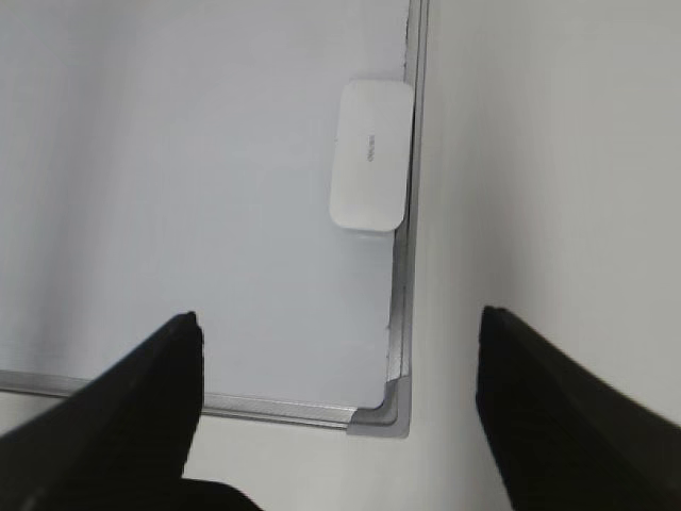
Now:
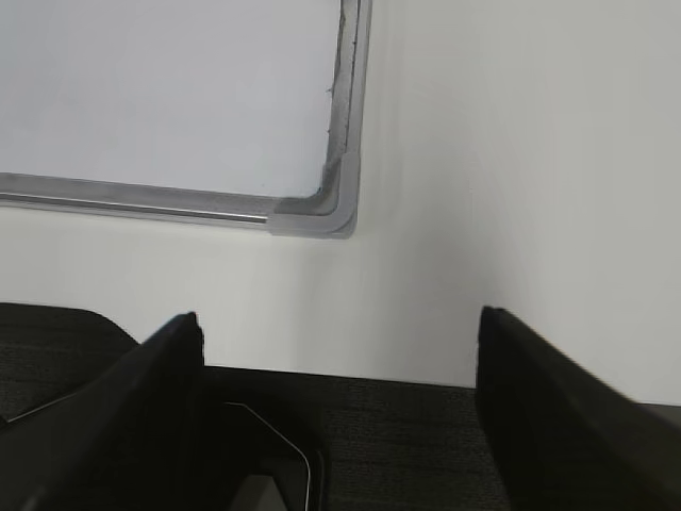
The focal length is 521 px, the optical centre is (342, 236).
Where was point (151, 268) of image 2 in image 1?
[265, 460]
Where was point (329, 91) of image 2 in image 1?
[386, 327]
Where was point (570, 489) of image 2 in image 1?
on the gripper
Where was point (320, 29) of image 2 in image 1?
[379, 274]
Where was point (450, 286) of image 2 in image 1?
[480, 478]
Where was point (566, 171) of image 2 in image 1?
hidden
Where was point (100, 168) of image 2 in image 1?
[227, 384]
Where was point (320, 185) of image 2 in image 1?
[384, 399]
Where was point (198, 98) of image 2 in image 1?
[293, 329]
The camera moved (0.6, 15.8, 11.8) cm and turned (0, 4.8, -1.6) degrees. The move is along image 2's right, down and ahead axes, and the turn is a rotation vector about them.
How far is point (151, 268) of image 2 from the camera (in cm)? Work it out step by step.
In image 1: (265, 460)
Lens distortion: small
Corrected for the turn = (265, 460) rotated by (0, -4.8, 1.6) degrees = (213, 461)
Disparity in y = 461 − 268 = 193 px
Pixels from centre = 461 − 236 = 225 px
Depth = (focal length × move down − pixels from centre × move ahead) / disparity = (521 × 15.8 − 225 × 11.8) / 193 = (8231.8 − 2655) / 193 = 5576.8 / 193 = 28.9 cm
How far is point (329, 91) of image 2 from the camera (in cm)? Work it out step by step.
In image 1: (386, 327)
Lens distortion: small
Corrected for the turn = (386, 327) rotated by (0, -4.8, 1.6) degrees = (340, 327)
Disparity in y = 327 − 91 = 236 px
Pixels from centre = 327 − 236 = 91 px
Depth = (focal length × move down − pixels from centre × move ahead) / disparity = (521 × 15.8 − 91 × 11.8) / 236 = (8231.8 − 1073.8) / 236 = 7158 / 236 = 30.3 cm
